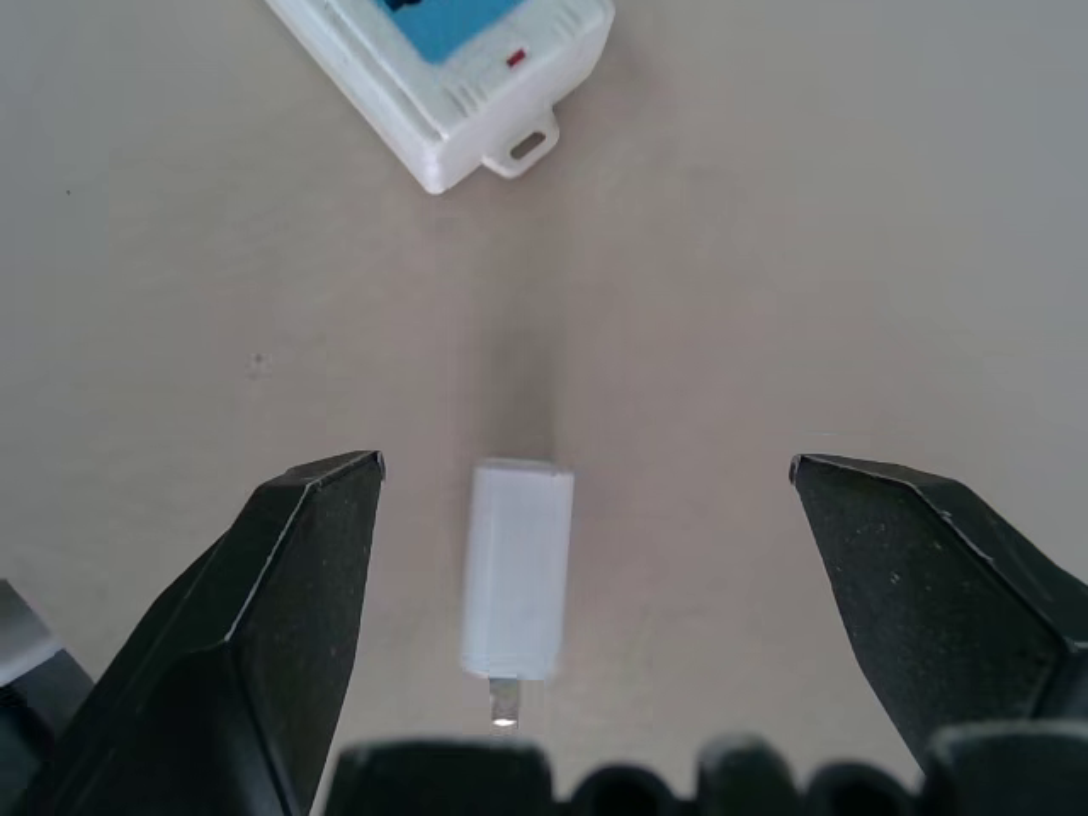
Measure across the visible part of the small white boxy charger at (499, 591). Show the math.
True span ≈ 2.3 cm
Opposite edges: (464, 589), (564, 597)
Span in pixels = √((564 − 464)² + (597 − 589)²) = 100 px
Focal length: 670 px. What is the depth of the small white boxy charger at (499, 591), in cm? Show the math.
Depth = focal length × true span / span in pixels = 670 × 2.3 / 100 = 15.4 cm
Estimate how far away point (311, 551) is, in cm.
7.3
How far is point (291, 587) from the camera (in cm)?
6.8
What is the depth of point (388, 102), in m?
0.152
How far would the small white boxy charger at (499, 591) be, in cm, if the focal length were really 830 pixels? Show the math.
Depth = focal length × true span / span in pixels = 830 × 2.3 / 100 = 19.1 cm
